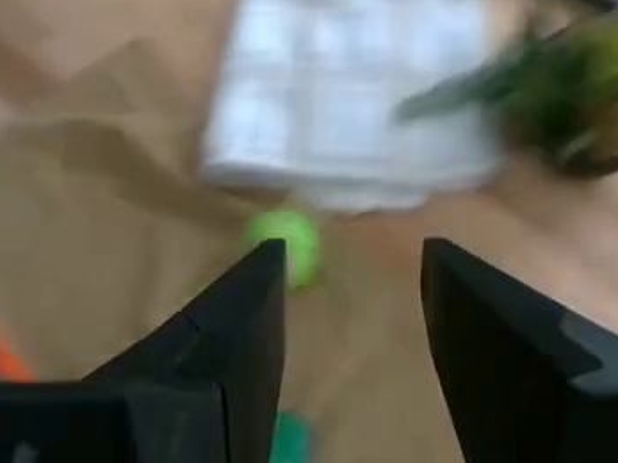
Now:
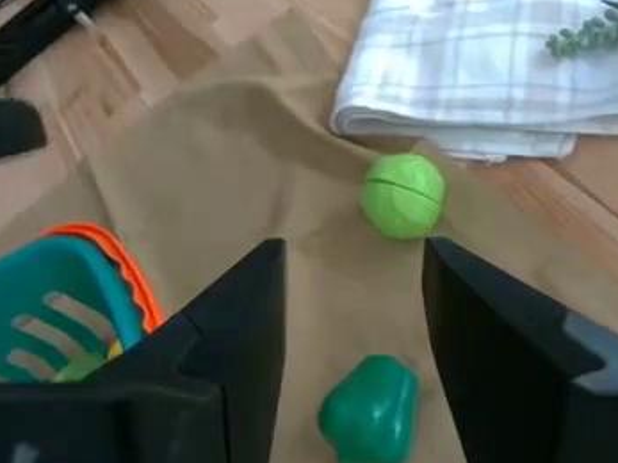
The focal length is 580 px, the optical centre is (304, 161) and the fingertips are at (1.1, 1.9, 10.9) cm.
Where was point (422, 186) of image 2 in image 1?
[300, 237]
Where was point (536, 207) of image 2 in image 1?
[397, 256]
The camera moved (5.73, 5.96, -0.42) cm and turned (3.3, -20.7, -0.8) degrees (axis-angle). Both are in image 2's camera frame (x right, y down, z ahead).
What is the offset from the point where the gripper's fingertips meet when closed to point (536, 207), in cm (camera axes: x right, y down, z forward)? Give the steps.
Match in image 1: (397, 256)
Lens distortion: small
Without the rotation = (397, 256) rotated by (-3.3, 20.7, 0.8) degrees = (637, 310)
Parallax in y = 310 - 207 = 103 px
Pixels from centre = 310 - 161 = 149 px
Depth = (focal length · move down - pixels from centre · move ahead) / parallax = (580 · 5.96 - 149 · (-0.42)) / 103 = (3456.8 - (-62.58)) / 103 = 3519.38 / 103 = 34.2 cm
Right of the camera = (x - centre x) · depth / focal length = (536 - 304) · 34.2 / 580 = 13.7 cm
Down from the camera = (y - centre y) · depth / focal length = (207 - 161) · 34.2 / 580 = 2.7 cm
From the fingertips = (right, down, depth) - fingertips = (13.7, 2.7, 34.2) - (1.1, 1.9, 10.9) = (12.6, 0.8, 23.3) cm
Would the fingertips close on that exact spot? no
